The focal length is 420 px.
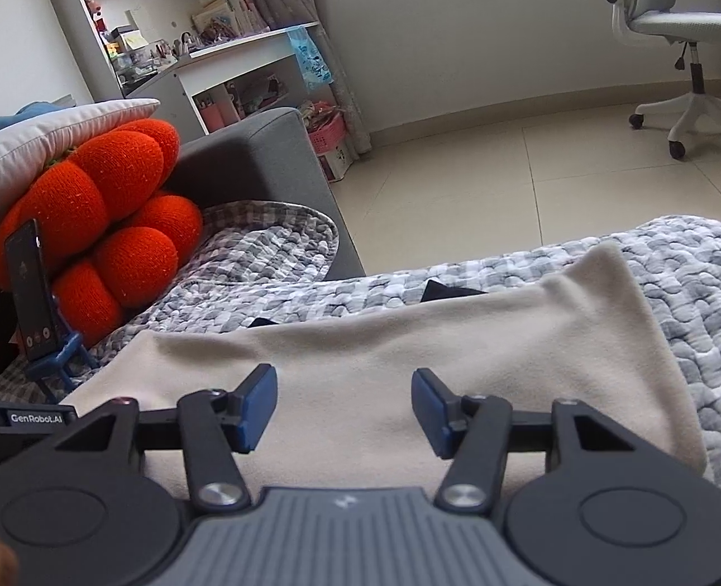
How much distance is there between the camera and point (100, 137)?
45.6 centimetres

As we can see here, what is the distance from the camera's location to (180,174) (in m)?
0.627

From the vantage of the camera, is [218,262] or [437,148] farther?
[437,148]

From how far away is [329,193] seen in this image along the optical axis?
2.499 feet

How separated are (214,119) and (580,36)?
1658mm

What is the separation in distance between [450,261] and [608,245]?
0.874 meters

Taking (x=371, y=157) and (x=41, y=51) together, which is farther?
(x=371, y=157)

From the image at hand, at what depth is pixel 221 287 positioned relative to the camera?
0.491m

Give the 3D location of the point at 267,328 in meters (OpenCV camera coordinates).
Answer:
(-0.068, 0.026, 0.297)

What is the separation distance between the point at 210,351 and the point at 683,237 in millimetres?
381

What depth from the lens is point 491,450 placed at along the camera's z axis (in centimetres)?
7.1

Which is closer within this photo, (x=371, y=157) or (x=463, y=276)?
(x=463, y=276)

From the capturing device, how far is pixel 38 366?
365 millimetres

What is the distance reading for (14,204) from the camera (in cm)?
42.4

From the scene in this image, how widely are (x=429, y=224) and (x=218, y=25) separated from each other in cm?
132.4

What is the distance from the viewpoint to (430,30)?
5.305ft

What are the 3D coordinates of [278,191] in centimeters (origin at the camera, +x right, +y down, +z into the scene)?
(-12.6, -15.6, 62.3)

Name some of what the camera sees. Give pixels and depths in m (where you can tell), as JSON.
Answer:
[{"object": "beige fleece garment", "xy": [450, 351], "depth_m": 0.225}, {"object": "orange cushion", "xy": [100, 225], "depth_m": 0.462}, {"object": "quilt", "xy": [719, 306]}, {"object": "white office chair", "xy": [685, 33]}]
